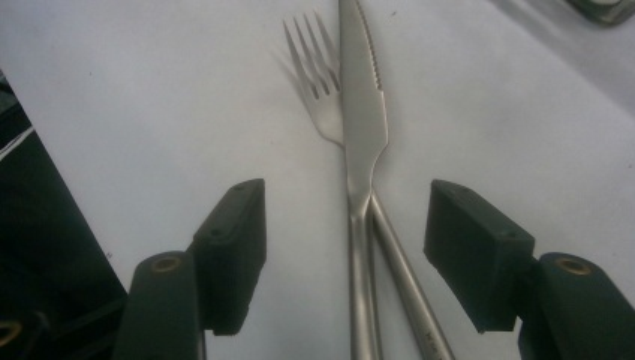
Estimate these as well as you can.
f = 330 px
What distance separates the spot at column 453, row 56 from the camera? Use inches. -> 6.5 in
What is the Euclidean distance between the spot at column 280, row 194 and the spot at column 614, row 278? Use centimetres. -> 15.0 cm
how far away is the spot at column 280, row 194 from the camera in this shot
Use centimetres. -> 16.4 cm
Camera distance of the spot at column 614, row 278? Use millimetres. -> 136 mm
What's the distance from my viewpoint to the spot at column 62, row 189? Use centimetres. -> 18.6 cm
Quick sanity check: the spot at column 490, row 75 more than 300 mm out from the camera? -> no
